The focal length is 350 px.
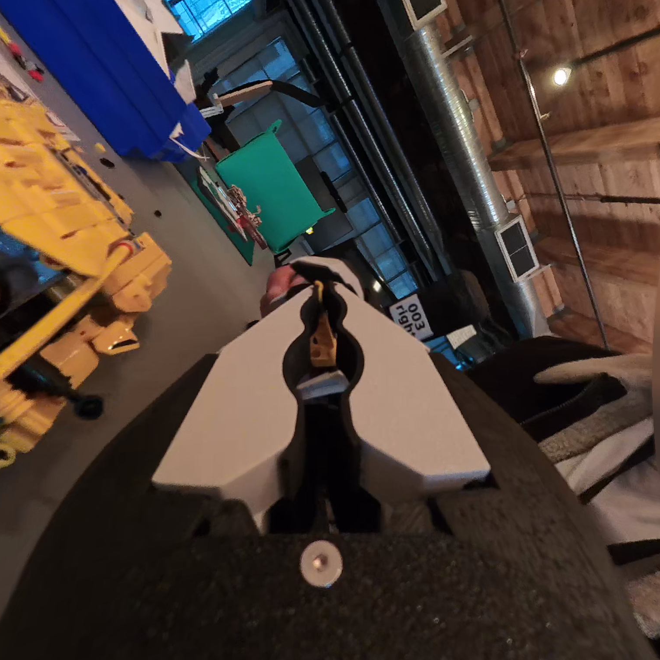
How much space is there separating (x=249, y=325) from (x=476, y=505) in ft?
1.430

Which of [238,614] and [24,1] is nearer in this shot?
[238,614]

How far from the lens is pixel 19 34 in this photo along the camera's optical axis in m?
0.351

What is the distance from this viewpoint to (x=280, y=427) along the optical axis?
75 millimetres

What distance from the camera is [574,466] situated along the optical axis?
0.995ft

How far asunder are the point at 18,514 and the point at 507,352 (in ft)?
1.514

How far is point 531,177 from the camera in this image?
12.938 feet

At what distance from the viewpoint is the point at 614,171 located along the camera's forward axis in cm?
304.5

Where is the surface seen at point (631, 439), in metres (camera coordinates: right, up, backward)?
(0.254, -0.091, -0.297)

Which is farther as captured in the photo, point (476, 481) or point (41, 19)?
point (41, 19)

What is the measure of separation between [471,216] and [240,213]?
140.90 inches

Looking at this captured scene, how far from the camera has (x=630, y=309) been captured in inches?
147.49

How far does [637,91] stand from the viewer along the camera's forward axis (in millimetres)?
2496

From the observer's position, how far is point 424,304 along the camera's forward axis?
0.301 metres

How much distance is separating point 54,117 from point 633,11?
11.443ft

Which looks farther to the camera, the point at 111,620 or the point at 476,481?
the point at 476,481

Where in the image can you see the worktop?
[191,245]

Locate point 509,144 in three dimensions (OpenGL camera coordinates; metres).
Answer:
(2.091, 2.174, -3.993)
